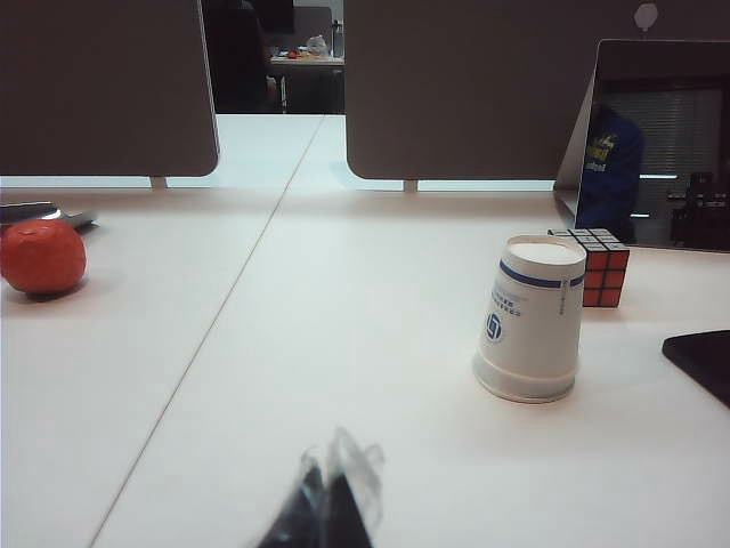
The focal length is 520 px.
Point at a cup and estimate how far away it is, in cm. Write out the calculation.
Position in the image: (529, 317)
Opposite edges: (518, 401), (551, 233)
Apparent size = √((551 − 518)² + (401 − 233)²) = 171 px
Physical size ≈ 12.0 cm
Distance = focal length × physical size ÷ apparent size = 520 × 12.0 ÷ 171 = 36.5 cm
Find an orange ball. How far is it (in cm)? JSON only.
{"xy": [42, 255], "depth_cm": 46.6}
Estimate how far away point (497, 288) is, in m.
0.355
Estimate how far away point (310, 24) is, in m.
3.655
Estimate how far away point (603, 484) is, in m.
0.299
